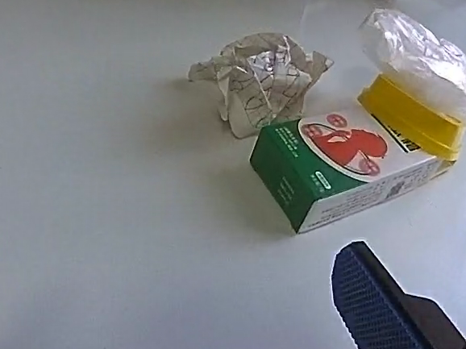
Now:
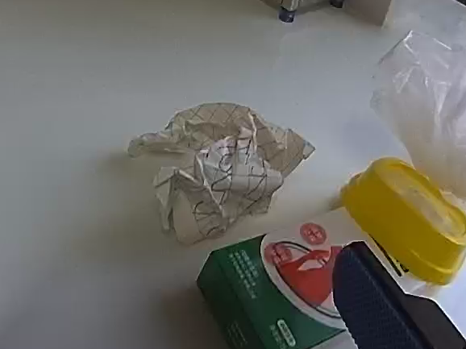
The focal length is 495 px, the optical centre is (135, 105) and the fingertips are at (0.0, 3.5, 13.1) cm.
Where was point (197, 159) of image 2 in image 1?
[247, 62]
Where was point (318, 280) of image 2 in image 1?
[343, 148]
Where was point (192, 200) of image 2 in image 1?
[243, 98]
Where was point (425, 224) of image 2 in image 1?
[425, 112]
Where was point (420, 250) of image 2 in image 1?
[426, 130]
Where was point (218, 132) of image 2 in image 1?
[261, 50]
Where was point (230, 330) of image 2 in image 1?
[279, 188]
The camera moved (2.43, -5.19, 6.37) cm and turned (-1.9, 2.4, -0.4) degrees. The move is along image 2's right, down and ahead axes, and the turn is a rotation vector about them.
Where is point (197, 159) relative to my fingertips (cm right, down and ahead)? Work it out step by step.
Match in image 1: (247, 62)
Lens distortion: small
Corrected for the turn = (247, 62) rotated by (1.9, -2.4, 0.4) degrees = (226, 47)
Parallax in y = 47 - 159 = -112 px
Pixels from centre = 47 - 105 = -58 px
Depth = (focal length · move down - pixels from centre · move ahead) / parallax = (495 · (-5.19) - (-58) · 6.37) / (-112) = (-2569.05 - (-369.46)) / (-112) = -2199.59 / (-112) = 19.6 cm
Right of the camera = (x - centre x) · depth / focal length = (197 - 135) · 19.6 / 495 = 2.5 cm
Down from the camera = (y - centre y) · depth / focal length = (159 - 105) · 19.6 / 495 = 2.1 cm
From the fingertips = (right, down, depth) - fingertips = (2.5, 2.1, 19.6) - (0.0, 3.5, 13.1) = (2.5, -1.4, 6.5) cm
Between the fingers? no
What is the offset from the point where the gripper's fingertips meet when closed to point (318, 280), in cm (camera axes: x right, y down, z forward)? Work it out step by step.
Match in image 1: (343, 148)
Lens distortion: too large to triangulate
Depth by eye ≈ 17.1 cm
Right of the camera ≈ 6.9 cm
Down from the camera ≈ 6.6 cm
From the fingertips = (right, down, depth) - fingertips = (6.9, 6.6, 17.1) - (0.0, 3.5, 13.1) = (6.9, 3.1, 4.0) cm
Between the fingers? no
